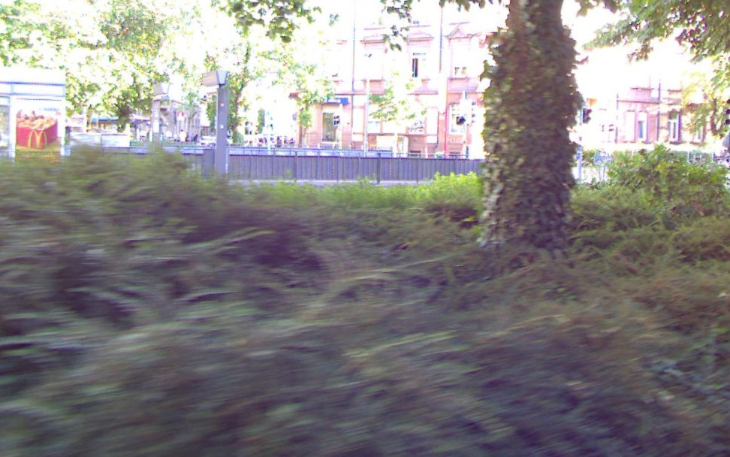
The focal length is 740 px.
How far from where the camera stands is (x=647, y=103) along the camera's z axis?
55.5 metres

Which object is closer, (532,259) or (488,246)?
(532,259)

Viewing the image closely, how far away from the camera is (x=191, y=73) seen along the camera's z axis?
35.7 m

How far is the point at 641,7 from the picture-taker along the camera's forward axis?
43.1 ft

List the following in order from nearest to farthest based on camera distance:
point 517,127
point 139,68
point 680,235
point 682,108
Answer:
point 517,127
point 680,235
point 139,68
point 682,108

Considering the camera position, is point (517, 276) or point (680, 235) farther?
point (680, 235)

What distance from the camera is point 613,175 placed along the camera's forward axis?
45.5 feet

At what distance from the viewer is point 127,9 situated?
3589cm

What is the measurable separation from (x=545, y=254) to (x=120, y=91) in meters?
37.6

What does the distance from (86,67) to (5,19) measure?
7751mm

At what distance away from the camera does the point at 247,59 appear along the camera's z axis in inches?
1440

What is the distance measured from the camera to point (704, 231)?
7166 mm

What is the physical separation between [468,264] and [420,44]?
156 feet

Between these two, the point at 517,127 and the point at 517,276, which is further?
the point at 517,127

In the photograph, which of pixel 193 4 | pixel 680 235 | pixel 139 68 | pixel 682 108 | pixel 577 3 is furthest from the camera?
pixel 682 108

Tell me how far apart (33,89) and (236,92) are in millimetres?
22406

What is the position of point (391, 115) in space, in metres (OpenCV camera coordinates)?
(1.66, -7.04, 47.72)

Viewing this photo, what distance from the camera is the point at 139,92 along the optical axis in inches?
1507

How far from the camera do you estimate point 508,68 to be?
5.91 m

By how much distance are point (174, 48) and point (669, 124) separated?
39.0 meters

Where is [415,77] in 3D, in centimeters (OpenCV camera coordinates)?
(327, -943, 4794)

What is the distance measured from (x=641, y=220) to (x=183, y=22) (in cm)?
3136

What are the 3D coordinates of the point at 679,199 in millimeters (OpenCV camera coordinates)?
(4095, -391, 10099)
